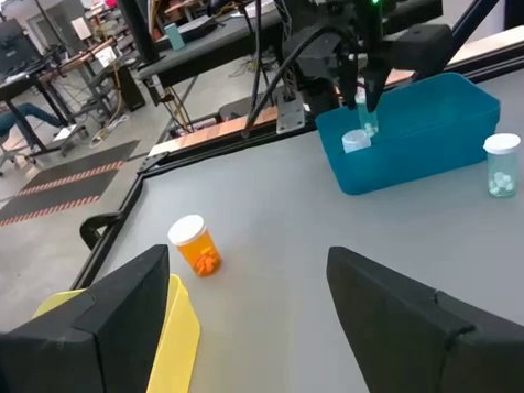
Q: Which lateral direction in the image, right or left, should the white cap at pixel [502, 144] be shifted to align with the gripper?
A: left
Q: Picture-wise, does getting the white cap at pixel [502, 144] to the yellow bin at pixel [172, 371] require moving it down or up?
A: down
Q: Quick one: is the gripper right or left of the yellow bin at pixel [172, 371] in the frame?
A: right
